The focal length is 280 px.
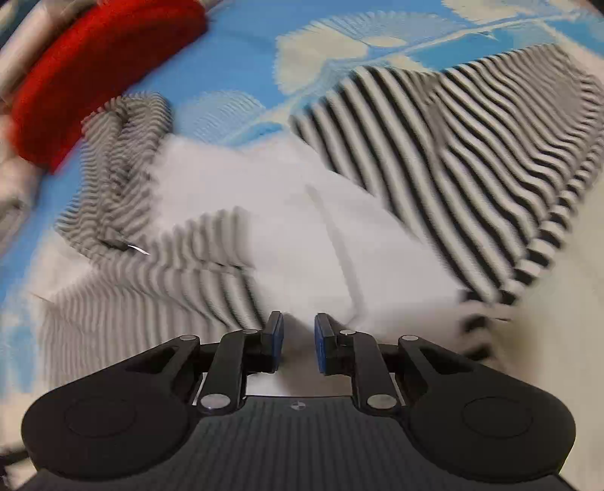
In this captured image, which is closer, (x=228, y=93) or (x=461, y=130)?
(x=461, y=130)

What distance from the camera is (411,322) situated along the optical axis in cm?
14.3

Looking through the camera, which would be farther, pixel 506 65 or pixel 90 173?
pixel 90 173

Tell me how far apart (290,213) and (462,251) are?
0.12 m

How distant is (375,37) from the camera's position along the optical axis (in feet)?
0.85

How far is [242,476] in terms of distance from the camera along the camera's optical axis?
3.6 cm

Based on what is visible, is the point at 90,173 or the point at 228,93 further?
the point at 90,173

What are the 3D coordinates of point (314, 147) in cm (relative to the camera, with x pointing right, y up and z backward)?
(1.1, 8.2, -20.8)

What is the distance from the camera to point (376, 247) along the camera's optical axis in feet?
0.55

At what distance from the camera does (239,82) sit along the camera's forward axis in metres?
0.32

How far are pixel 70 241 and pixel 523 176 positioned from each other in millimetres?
498

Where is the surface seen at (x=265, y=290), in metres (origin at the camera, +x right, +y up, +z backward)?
(-0.022, -0.024, -0.182)

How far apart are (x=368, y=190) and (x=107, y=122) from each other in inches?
19.46

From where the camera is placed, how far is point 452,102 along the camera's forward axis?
188mm

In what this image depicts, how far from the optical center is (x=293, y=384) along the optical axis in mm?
154

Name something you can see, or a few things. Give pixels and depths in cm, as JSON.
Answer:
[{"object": "red blanket", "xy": [98, 71], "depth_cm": 40.8}, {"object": "striped hoodie", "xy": [264, 211], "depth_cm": 20.4}]

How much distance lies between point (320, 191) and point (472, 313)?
0.12 m

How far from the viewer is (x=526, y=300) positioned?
0.401ft
